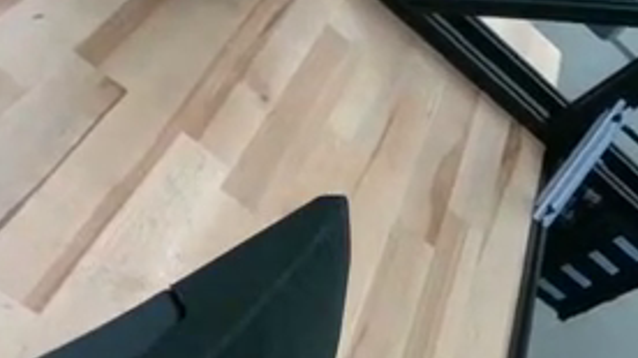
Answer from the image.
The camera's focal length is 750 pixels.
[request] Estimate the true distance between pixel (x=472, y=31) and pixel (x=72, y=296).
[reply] 492 mm
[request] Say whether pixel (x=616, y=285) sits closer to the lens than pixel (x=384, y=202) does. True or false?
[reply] false
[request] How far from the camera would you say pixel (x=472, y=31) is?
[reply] 783 mm
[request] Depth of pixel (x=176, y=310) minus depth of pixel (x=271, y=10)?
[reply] -575 mm
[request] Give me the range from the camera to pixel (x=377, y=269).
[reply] 591 mm
